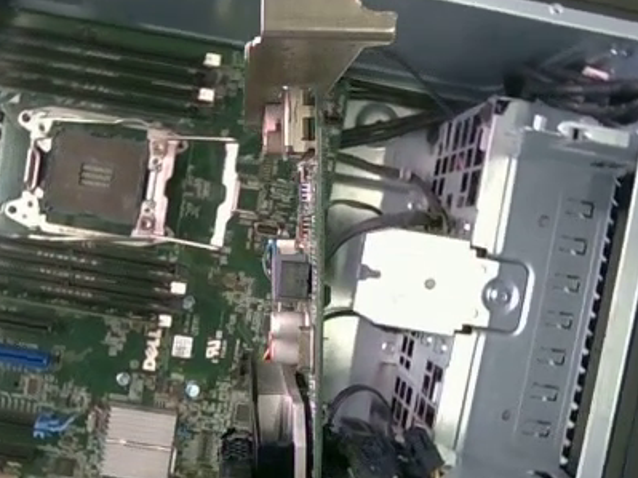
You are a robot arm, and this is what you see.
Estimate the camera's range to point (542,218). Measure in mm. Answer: roughly 326 millimeters
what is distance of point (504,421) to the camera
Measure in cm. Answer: roughly 33 centimeters
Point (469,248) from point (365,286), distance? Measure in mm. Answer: roughly 56 millimeters
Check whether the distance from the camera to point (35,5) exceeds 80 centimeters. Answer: no
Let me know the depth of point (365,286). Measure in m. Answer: roughly 0.32 meters
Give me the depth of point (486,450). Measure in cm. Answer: roughly 32 centimeters
